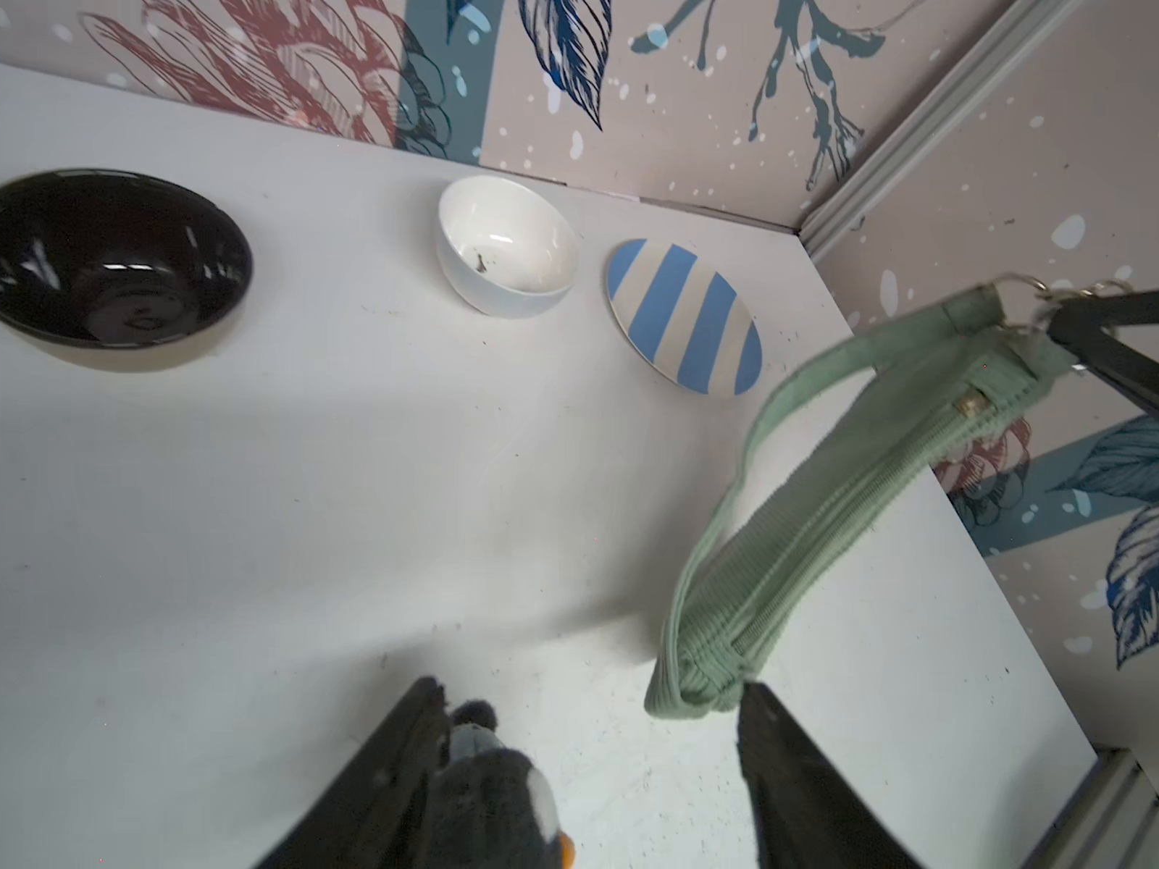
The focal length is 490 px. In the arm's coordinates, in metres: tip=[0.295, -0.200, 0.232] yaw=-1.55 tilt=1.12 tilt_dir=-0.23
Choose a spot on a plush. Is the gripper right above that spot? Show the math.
Plush: at (489, 806)
Where the gripper would land: (411, 750)
Gap right in the picture ≈ 0.015 m
Gap up in the picture ≈ -0.019 m
Picture right, in the arm's axes = (cos(yaw), sin(yaw)) = (cos(-1.55), sin(-1.55)) = (0.021, -1.000)
Picture up, in the arm's axes = (-sin(yaw), cos(yaw)) = (1.000, 0.021)
Move = gap right * picture right + gap up * picture up = 0.015 * (0.021, -1.000) + (-0.019) * (1.000, 0.021) = (-0.019, -0.015) m
Goal = tip + move = (0.295, -0.200) + (-0.019, -0.015) = (0.276, -0.215) m
Distance to move = sqrt((-0.019)^2 + (-0.015)^2) = 0.024 m
Lined up (within 0.02 m)? 0.024 >= 0.02, so no
